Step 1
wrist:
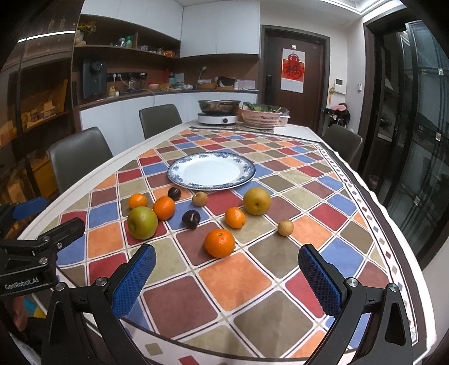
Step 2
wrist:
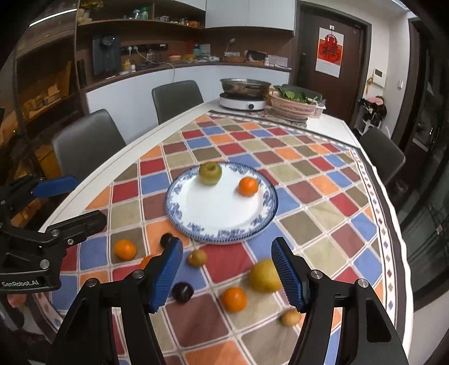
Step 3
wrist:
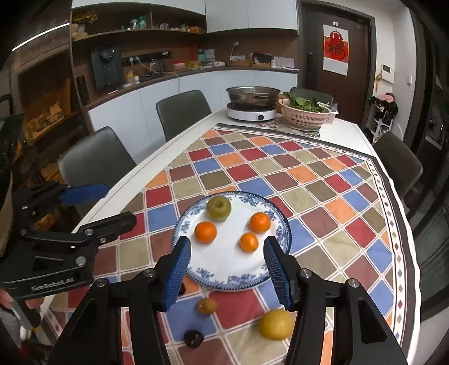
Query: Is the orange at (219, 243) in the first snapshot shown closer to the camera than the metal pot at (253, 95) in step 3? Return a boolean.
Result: True
